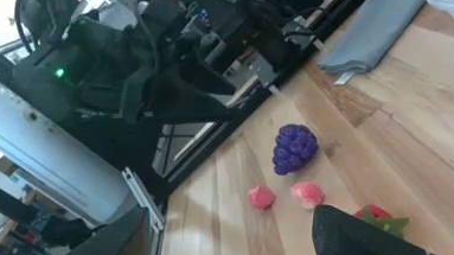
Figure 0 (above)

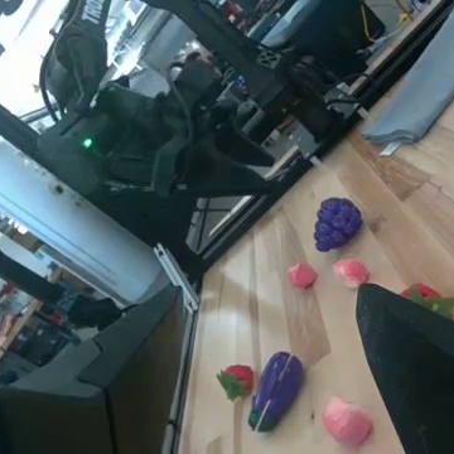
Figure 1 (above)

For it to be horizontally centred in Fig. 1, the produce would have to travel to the left.
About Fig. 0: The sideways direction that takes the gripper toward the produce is right.
